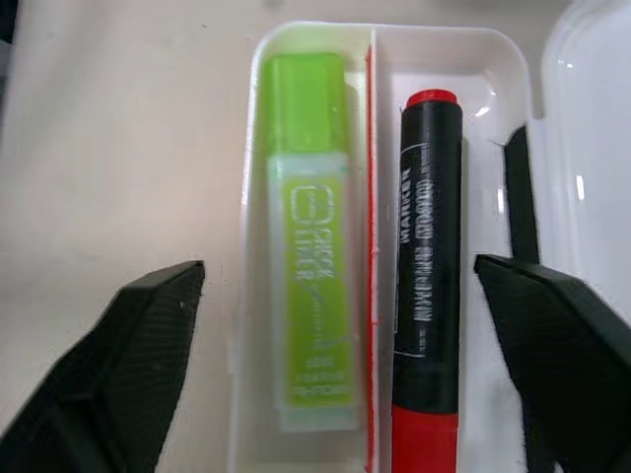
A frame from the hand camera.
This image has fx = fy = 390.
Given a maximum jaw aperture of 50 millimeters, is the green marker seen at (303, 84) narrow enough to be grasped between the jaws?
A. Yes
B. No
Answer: A
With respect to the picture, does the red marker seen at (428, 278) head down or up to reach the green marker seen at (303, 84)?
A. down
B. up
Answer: B
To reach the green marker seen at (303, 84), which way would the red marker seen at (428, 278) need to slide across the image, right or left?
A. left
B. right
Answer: A
